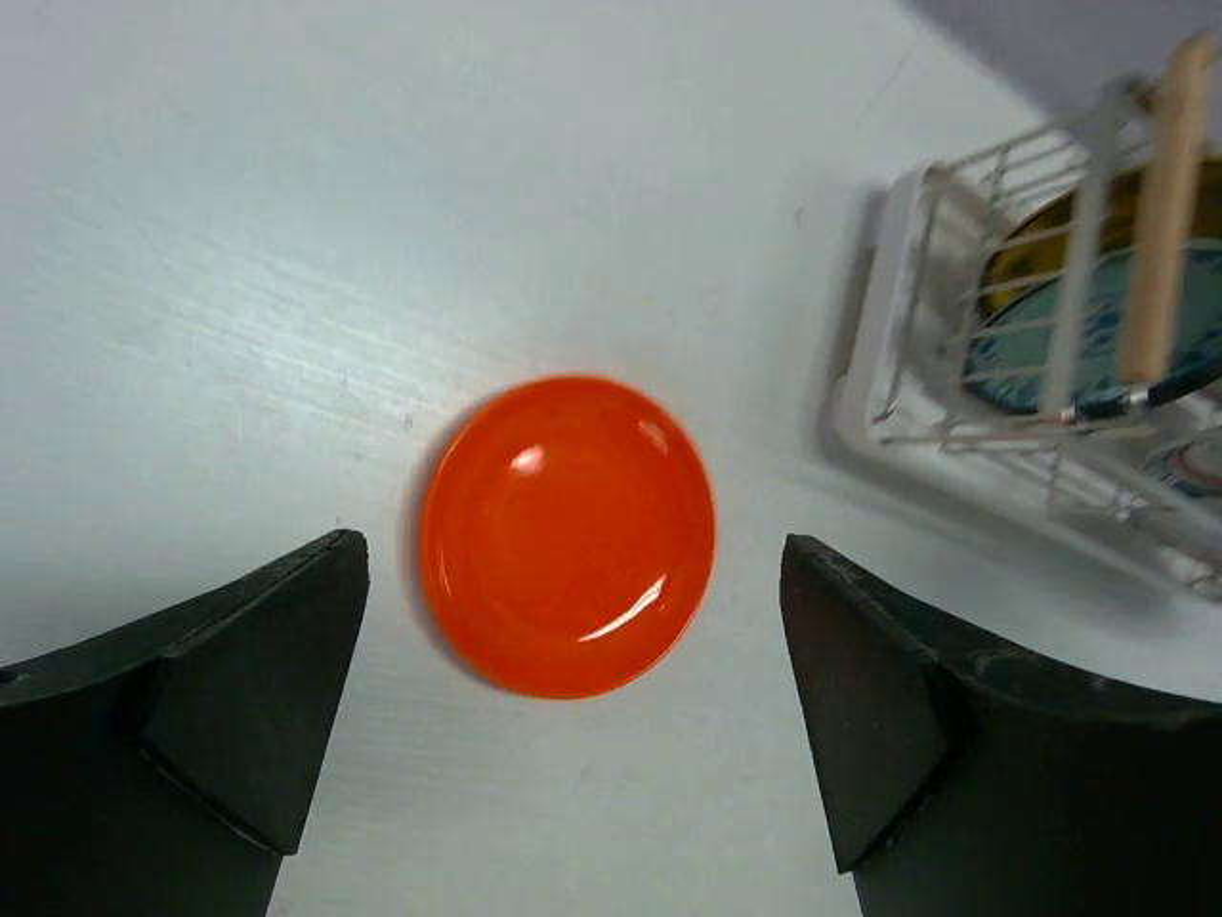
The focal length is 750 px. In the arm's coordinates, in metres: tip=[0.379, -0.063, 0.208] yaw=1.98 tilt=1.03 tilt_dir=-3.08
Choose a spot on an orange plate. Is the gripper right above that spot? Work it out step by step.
Orange plate: at (566, 526)
Where the gripper would land: (362, 525)
Gap right in the picture: about 0.092 m
Gap up in the picture: about -0.001 m
Picture right, in the arm's axes = (cos(yaw), sin(yaw)) = (cos(1.98), sin(1.98)) = (-0.398, 0.917)
Picture up, in the arm's axes = (-sin(yaw), cos(yaw)) = (-0.917, -0.398)
Move = gap right * picture right + gap up * picture up = 0.092 * (-0.398, 0.917) + (-0.001) * (-0.917, -0.398) = (-0.036, 0.085) m
Target = tip + move = (0.379, -0.063) + (-0.036, 0.085) = (0.343, 0.022) m
Length of the move = sqrt((-0.036)^2 + 0.085^2) = 0.092 m
Lined up (within 0.02 m)? 0.092 >= 0.02, so no
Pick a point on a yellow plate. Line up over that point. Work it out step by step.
Yellow plate: at (1041, 256)
Where the gripper would land: (362, 525)
Gap right in the picture: about 0.319 m
Gap up in the picture: about 0.138 m
Picture right, in the arm's axes = (cos(yaw), sin(yaw)) = (cos(1.98), sin(1.98)) = (-0.398, 0.917)
Picture up, in the arm's axes = (-sin(yaw), cos(yaw)) = (-0.917, -0.398)
Move = gap right * picture right + gap up * picture up = 0.319 * (-0.398, 0.917) + 0.138 * (-0.917, -0.398) = (-0.254, 0.238) m
Target = tip + move = (0.379, -0.063) + (-0.254, 0.238) = (0.125, 0.175) m
Length of the move = sqrt((-0.254)^2 + 0.238^2) = 0.348 m
Lined up before the move (within 0.02 m)? 0.348 >= 0.02, so no
